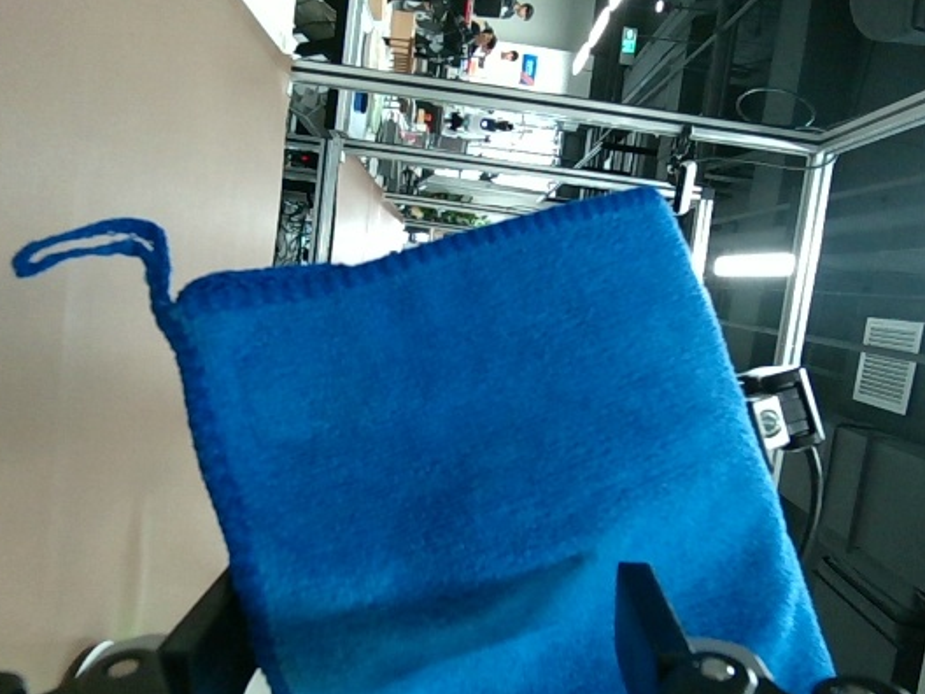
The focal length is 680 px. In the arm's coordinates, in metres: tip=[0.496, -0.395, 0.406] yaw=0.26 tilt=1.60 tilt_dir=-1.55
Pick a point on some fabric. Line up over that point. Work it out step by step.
Fabric: at (449, 428)
Going straight down, the gripper lands at: (441, 609)
Offset right in the image: about 0.041 m
Offset up in the image: about -0.015 m (measured in the arm's xy plane; from this camera angle, the point appears above the landing spot)
Image right, in the arm's axes = (cos(yaw), sin(yaw)) = (cos(0.26), sin(0.26)) = (0.966, 0.257)
Image up, in the arm's axes = (-sin(yaw), cos(yaw)) = (-0.257, 0.966)
Move = offset right * image right + offset up * image up = 0.041 * (0.966, 0.257) + (-0.015) * (-0.257, 0.966) = (0.043, -0.004) m
New position = tip + move = (0.496, -0.395) + (0.043, -0.004) = (0.539, -0.399) m
Length of the move = sqrt(0.043^2 + (-0.004)^2) = 0.043 m
Lined up before moving (within 0.02 m)? 0.043 >= 0.02, so no
